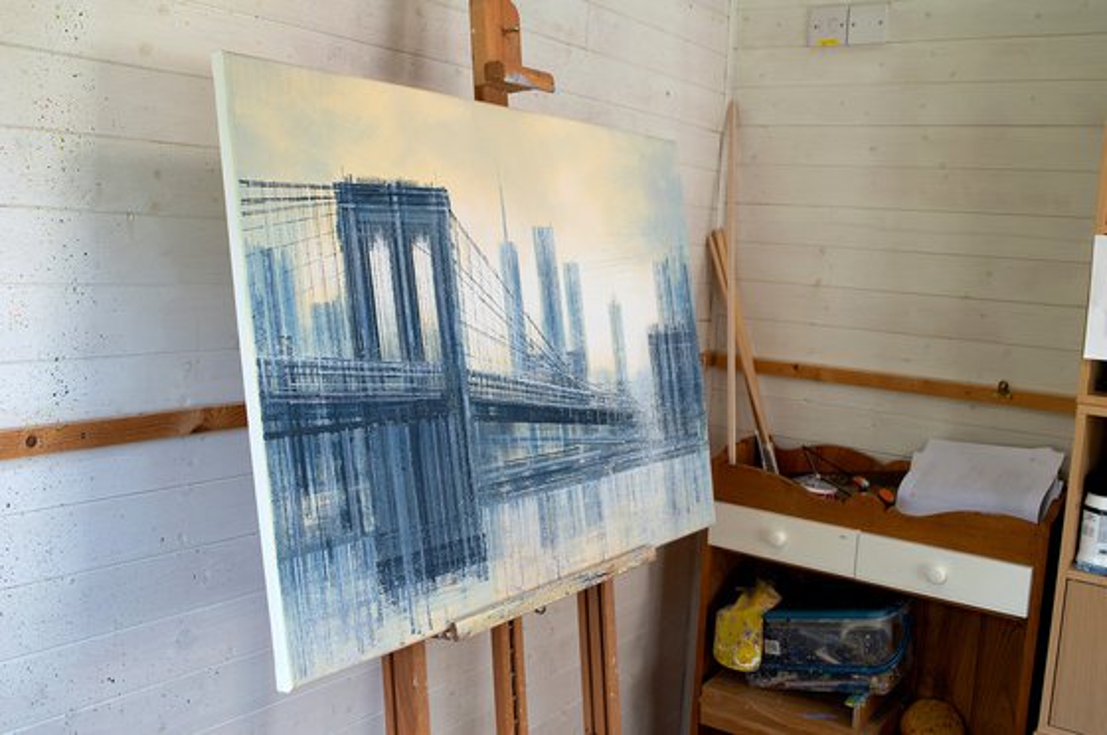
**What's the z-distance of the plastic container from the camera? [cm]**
About 291 cm

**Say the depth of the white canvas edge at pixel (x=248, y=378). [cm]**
About 191 cm

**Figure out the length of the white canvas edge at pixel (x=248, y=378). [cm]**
About 81 cm

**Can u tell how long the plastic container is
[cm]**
About 29 cm

